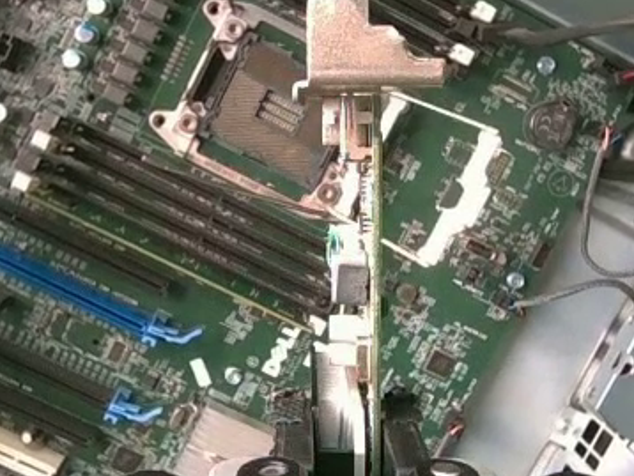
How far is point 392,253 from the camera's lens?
0.329 m

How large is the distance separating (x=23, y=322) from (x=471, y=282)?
0.690ft

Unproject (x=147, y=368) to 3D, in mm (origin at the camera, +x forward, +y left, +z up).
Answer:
(331, 80, -62)

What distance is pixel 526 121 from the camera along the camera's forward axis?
321mm

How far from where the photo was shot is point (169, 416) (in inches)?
13.16

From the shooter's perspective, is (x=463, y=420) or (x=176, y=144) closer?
(x=176, y=144)

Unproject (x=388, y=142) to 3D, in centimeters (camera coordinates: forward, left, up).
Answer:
(31.9, -3.3, 4.4)

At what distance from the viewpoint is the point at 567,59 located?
320 millimetres

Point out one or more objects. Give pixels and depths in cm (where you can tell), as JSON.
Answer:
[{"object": "gpu", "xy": [353, 298]}, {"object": "processor socket", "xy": [255, 112], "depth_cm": 31.4}]

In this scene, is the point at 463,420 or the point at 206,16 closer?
the point at 206,16

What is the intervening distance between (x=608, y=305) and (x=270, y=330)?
0.561ft

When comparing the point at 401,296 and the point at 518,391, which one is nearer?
the point at 401,296

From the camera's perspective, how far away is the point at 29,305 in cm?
32.4

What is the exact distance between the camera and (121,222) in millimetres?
317

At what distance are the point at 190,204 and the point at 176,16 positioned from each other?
8.4cm

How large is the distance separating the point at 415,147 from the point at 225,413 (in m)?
0.153

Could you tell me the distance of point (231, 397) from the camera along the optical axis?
1.096 ft

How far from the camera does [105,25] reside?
0.307m
